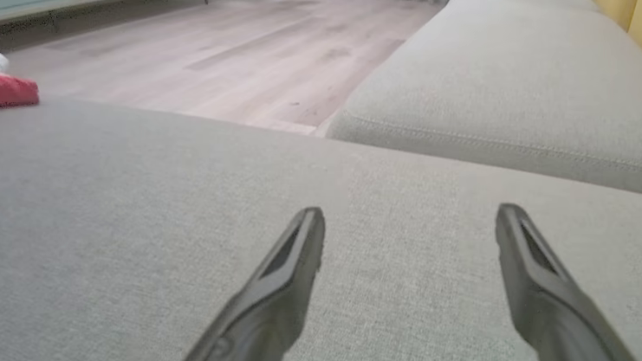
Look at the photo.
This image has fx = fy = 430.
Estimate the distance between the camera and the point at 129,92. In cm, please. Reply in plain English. Maybe 160.4cm.
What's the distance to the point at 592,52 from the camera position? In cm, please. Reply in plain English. Roughly 72.4cm from the viewpoint.
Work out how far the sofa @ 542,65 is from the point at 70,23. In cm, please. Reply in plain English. Somewhere around 258.6cm.
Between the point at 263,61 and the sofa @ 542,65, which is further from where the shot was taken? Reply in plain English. The point at 263,61 is farther.
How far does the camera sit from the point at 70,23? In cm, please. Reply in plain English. Depth: 251.3cm.
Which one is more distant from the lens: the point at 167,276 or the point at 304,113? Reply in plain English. Probably the point at 304,113.
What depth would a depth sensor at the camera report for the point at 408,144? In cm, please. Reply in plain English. It's 53.3cm away.
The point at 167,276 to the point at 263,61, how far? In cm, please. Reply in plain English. ~176.5cm
